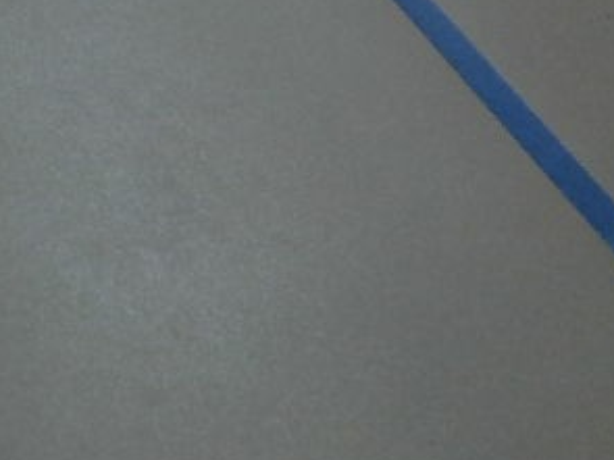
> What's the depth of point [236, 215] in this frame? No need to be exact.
26 cm
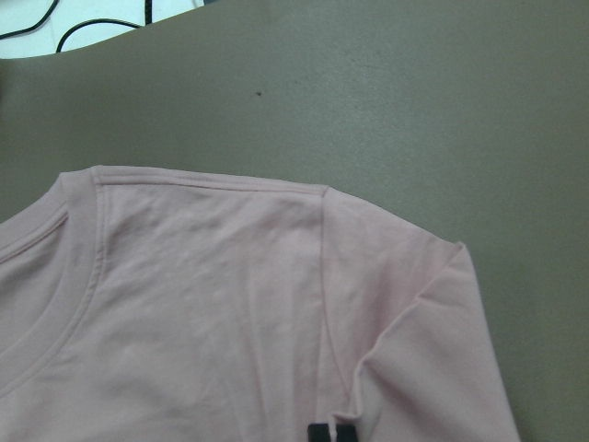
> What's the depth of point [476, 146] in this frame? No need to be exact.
23 cm
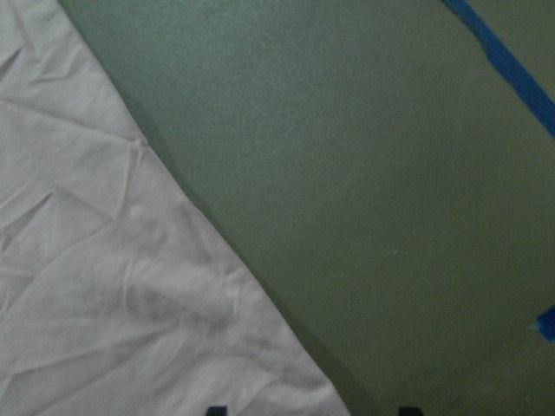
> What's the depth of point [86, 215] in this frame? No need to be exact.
18 cm
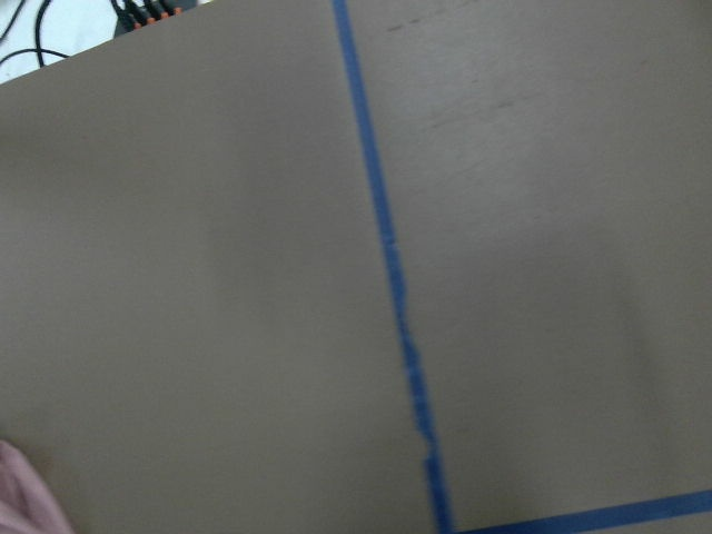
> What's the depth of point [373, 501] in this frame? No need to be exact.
30 cm
